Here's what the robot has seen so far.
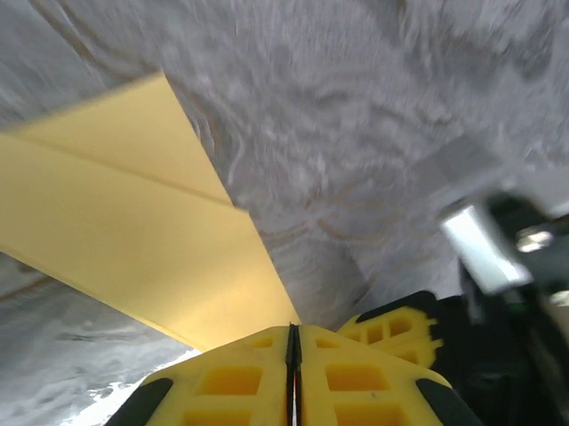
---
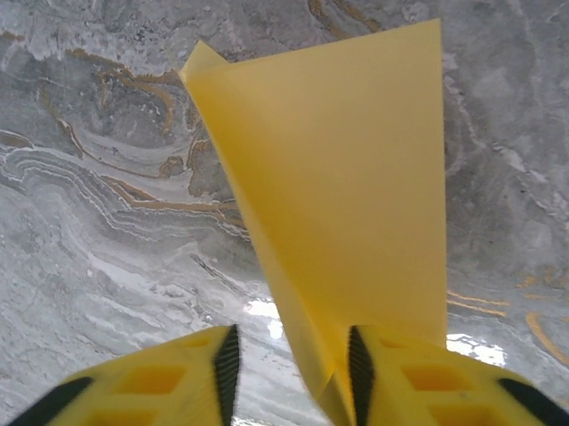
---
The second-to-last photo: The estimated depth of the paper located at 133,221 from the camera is 0.119 meters.
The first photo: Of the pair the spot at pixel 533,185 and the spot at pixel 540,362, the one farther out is the spot at pixel 540,362.
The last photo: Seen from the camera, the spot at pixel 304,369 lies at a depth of 0.126 meters.
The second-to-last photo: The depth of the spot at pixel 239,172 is 0.143 meters.
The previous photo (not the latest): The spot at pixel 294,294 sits 0.160 meters from the camera.
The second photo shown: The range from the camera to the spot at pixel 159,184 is 0.121 meters.
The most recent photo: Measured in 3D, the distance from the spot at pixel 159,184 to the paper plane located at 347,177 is 0.064 meters.
